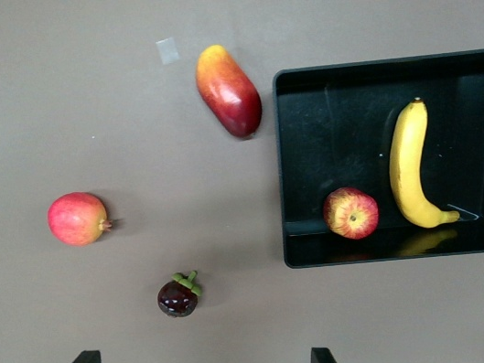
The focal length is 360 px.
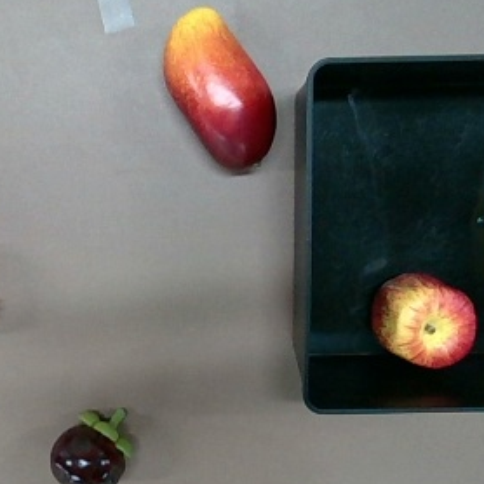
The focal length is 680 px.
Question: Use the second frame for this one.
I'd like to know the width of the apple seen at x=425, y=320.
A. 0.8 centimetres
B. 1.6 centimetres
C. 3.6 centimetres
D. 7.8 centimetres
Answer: D. 7.8 centimetres

